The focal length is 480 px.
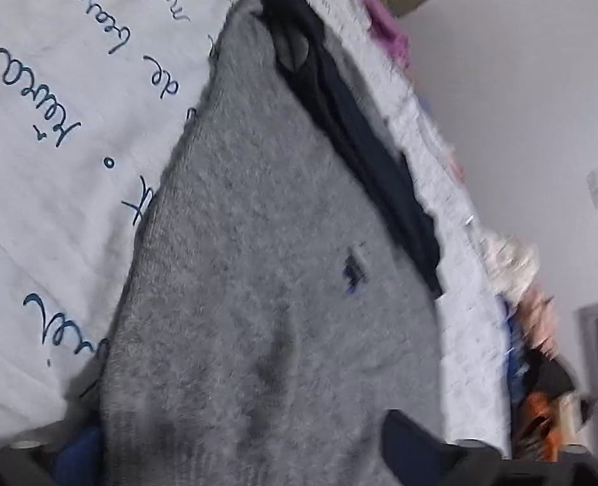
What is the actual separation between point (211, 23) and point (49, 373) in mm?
228

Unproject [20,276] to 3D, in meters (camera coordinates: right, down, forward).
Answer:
(-0.076, 0.008, 0.115)

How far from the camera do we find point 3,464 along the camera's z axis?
72mm

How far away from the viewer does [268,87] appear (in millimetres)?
302

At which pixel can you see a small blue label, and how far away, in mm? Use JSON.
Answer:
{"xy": [351, 268], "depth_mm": 337}

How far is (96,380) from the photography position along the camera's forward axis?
0.419ft

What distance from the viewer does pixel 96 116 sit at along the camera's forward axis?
160 mm

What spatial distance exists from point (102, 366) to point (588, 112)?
2.452 metres

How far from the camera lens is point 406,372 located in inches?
15.61

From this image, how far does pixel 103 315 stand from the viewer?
13.8cm

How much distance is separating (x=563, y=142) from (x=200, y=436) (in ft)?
7.765

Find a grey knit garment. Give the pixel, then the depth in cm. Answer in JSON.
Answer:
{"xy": [268, 275], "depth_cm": 23.2}

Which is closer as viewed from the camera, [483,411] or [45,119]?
[45,119]

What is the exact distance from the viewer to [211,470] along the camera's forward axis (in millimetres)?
154

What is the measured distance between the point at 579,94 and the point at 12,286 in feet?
8.092

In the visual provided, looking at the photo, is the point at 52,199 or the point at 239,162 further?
the point at 239,162

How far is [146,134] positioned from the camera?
0.183 metres

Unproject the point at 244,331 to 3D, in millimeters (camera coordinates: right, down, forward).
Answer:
(-23, 37, 198)

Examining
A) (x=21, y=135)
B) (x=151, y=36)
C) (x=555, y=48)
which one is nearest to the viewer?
(x=21, y=135)
